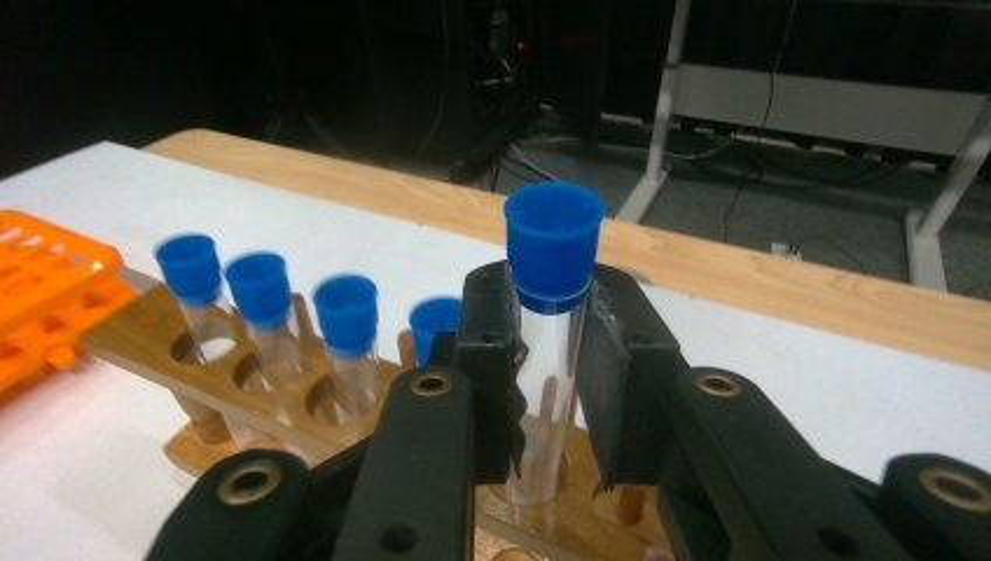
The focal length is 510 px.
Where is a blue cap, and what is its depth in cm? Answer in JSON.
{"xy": [555, 211], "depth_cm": 7.5}
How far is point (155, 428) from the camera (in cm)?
25.0
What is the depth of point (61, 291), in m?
0.27
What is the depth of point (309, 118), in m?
1.52
